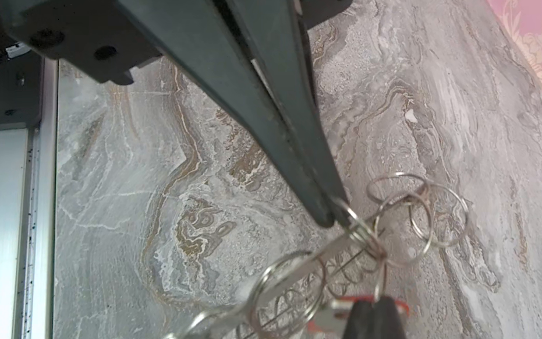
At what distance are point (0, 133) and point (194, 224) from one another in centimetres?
17.7

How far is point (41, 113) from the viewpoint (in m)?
0.415

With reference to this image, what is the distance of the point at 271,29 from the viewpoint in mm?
107

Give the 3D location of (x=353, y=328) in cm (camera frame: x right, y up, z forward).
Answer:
(1.8, -3.0, 8.6)

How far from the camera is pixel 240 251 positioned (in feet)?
1.290

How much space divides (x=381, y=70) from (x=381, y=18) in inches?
4.41

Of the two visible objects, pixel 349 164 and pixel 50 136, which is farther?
pixel 349 164

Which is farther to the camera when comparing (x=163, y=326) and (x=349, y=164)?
(x=349, y=164)

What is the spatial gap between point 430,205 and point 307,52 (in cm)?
38.6

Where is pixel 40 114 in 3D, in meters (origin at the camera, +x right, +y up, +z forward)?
(-0.197, 0.051, 0.410)

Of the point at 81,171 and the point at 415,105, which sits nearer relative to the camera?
the point at 81,171

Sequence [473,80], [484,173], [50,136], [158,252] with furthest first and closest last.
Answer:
[473,80] > [484,173] > [50,136] > [158,252]

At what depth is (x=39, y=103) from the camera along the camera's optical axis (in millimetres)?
413

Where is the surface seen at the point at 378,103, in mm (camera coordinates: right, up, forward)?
(144, 82, 508)

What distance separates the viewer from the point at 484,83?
0.576m

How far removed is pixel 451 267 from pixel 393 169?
12.1 centimetres

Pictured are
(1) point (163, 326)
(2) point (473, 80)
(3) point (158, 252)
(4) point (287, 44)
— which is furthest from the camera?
(2) point (473, 80)

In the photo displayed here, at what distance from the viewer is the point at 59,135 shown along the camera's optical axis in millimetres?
412

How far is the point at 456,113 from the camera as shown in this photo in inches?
20.87

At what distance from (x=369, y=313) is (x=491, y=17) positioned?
781mm

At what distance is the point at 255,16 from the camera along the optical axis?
0.107 m

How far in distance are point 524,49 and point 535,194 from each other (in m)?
0.321

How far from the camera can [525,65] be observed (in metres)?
0.629
